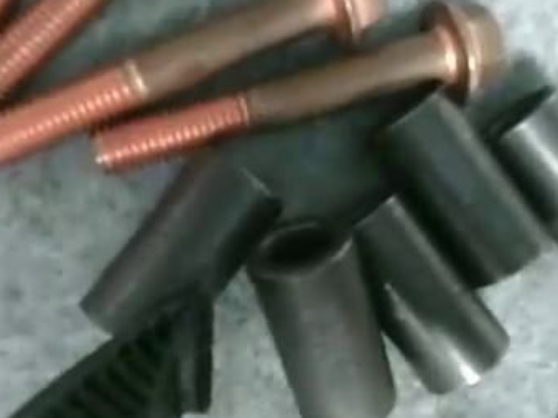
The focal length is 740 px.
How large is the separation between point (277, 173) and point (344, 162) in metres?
0.01

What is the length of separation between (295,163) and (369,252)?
0.072 ft

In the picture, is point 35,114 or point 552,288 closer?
point 35,114

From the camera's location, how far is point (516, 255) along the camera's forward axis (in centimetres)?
13.6

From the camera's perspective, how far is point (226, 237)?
0.13 m

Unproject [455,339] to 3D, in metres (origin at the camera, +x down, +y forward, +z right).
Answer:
(0.024, 0.136, 0.032)

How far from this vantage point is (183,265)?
12.6cm

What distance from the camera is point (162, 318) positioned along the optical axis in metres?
0.12

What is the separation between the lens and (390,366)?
138 mm

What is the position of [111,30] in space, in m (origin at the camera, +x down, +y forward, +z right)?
(-0.032, 0.133, -0.031)

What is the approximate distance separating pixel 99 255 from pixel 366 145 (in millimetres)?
54

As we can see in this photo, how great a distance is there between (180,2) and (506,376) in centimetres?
9.4

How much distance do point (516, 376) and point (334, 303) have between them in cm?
4.3

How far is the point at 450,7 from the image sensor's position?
0.462 feet

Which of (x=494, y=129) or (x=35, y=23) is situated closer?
(x=35, y=23)

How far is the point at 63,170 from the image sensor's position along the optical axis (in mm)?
131

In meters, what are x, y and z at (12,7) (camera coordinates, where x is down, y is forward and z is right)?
(-0.036, 0.129, -0.047)

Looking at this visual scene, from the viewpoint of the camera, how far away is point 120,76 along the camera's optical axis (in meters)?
0.13

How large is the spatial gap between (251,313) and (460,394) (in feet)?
0.14

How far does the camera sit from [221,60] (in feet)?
0.43
